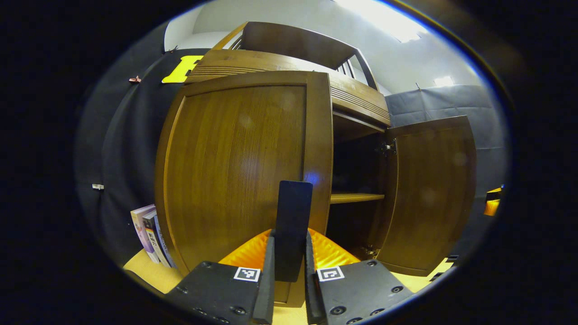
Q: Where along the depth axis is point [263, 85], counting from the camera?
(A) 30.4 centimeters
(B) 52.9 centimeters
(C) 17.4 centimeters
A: (C)
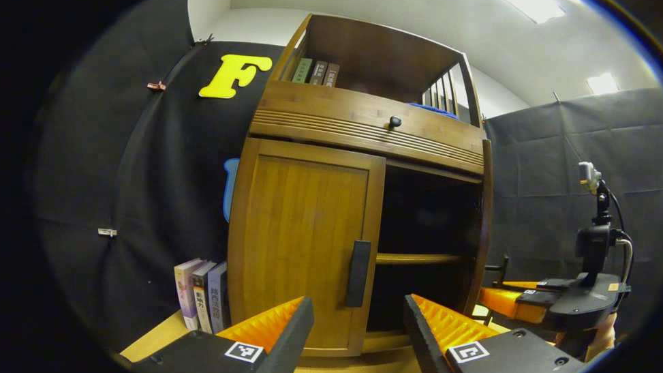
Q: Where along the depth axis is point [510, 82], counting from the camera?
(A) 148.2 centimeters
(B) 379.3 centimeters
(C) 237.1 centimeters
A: (A)
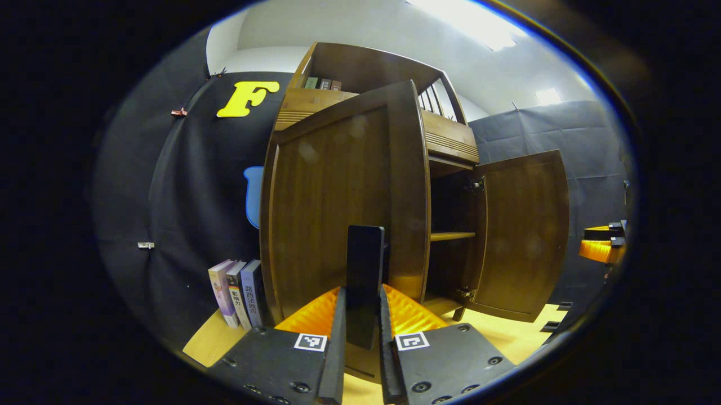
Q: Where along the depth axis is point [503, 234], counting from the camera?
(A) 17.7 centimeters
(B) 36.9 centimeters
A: (B)
